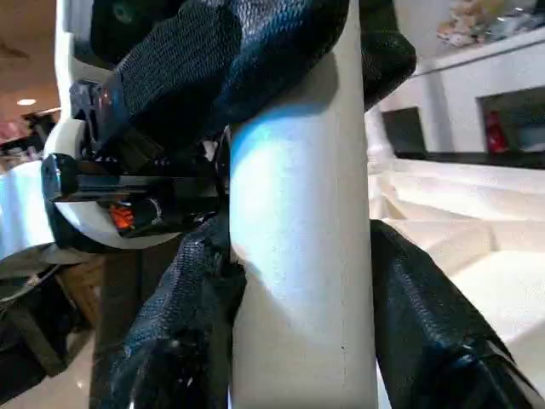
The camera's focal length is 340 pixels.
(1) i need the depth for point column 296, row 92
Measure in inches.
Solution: 3 inches
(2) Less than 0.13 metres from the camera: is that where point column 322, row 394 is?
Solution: yes
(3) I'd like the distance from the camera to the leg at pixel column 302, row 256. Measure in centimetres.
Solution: 8 centimetres
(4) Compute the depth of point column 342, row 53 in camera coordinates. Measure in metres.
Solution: 0.09 metres
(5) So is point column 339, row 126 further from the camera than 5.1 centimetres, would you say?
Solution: yes
